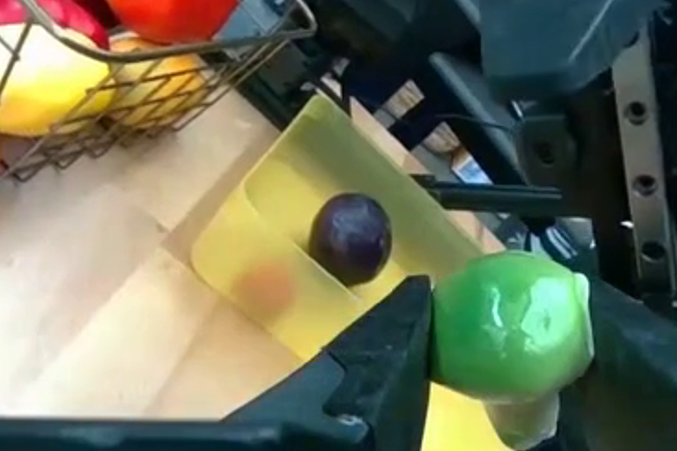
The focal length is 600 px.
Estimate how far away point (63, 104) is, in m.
0.259
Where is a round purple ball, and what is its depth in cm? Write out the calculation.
Position in the image: (352, 235)
Opposite edges: (321, 207), (382, 267)
Span in pixels = √((382 − 321)² + (267 − 207)²) = 86 px
Real span ≈ 6.0 cm
Depth = focal length × real span ÷ span in pixels = 600 × 6.0 ÷ 86 = 41.9 cm
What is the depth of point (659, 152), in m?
0.167
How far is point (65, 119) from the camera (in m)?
0.265
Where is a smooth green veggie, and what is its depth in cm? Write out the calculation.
Position in the image: (509, 329)
Opposite edges: (476, 398), (546, 257)
Span in pixels = √((546 − 476)² + (398 − 257)²) = 157 px
Real span ≈ 2.4 cm
Depth = focal length × real span ÷ span in pixels = 600 × 2.4 ÷ 157 = 9.2 cm
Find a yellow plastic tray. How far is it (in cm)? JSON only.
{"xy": [245, 211], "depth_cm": 32.6}
